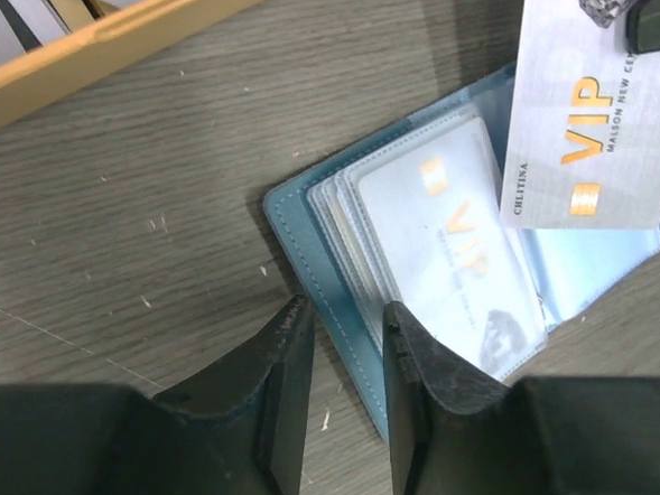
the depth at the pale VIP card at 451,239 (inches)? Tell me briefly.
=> The camera is 6.1 inches from the pale VIP card at 451,239.
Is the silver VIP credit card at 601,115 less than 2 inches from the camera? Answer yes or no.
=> no
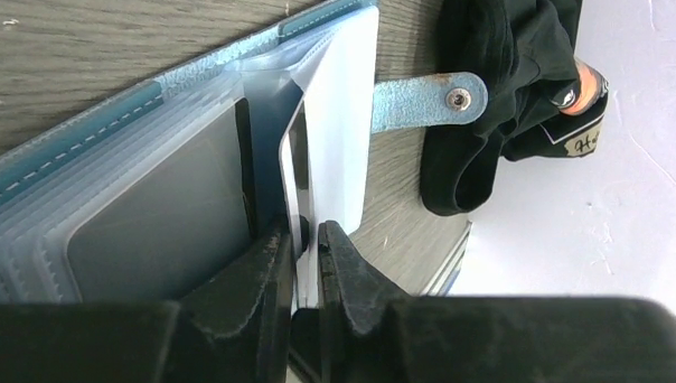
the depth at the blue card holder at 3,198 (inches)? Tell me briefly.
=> The camera is 2.8 inches from the blue card holder at 3,198.
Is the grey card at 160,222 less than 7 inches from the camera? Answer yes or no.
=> yes
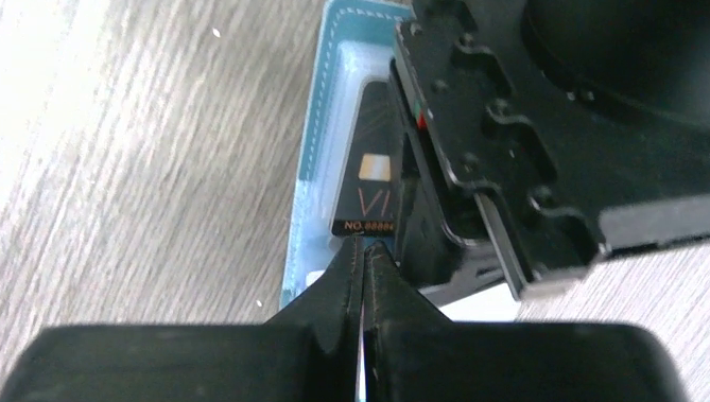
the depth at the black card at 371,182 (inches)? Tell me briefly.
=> The camera is 5.7 inches from the black card at 371,182.
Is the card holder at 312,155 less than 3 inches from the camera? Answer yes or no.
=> no
